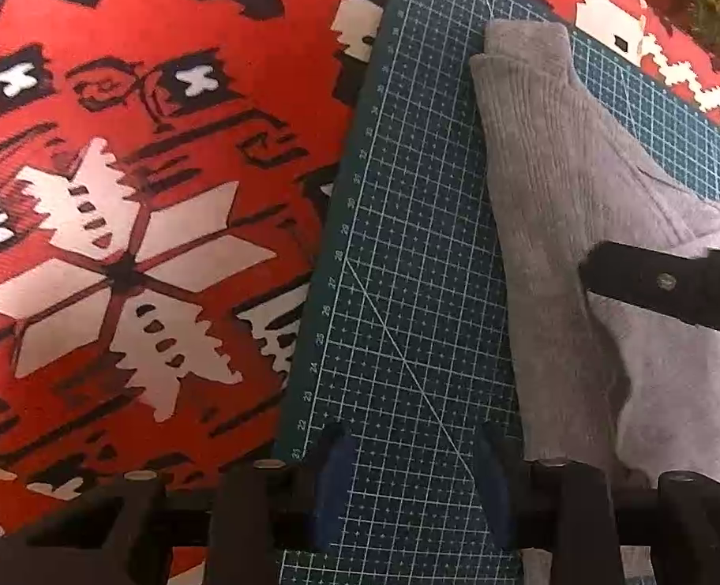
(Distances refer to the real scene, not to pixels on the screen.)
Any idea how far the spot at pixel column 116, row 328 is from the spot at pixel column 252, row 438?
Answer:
Approximately 5.8 centimeters.
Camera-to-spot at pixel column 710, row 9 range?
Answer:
Approximately 108.3 centimeters.
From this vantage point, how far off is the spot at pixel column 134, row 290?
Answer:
Approximately 18.4 centimeters.
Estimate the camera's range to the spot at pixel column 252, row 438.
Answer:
Approximately 19.2 centimeters.
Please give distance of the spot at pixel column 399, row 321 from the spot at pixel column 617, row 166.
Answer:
Approximately 12.4 centimeters.
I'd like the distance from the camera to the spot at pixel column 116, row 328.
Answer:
Approximately 18.0 centimeters.
